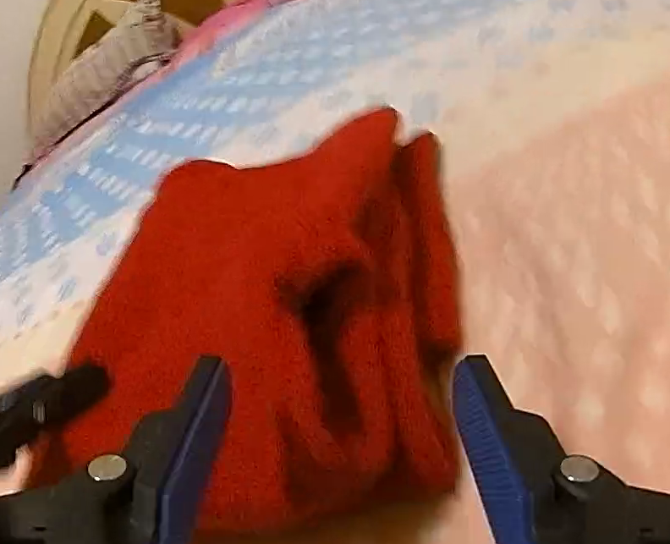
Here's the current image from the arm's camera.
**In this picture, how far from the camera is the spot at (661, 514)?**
Approximately 6.6 cm.

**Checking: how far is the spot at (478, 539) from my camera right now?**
Approximately 13.2 cm.

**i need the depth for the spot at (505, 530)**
Approximately 7.5 cm.

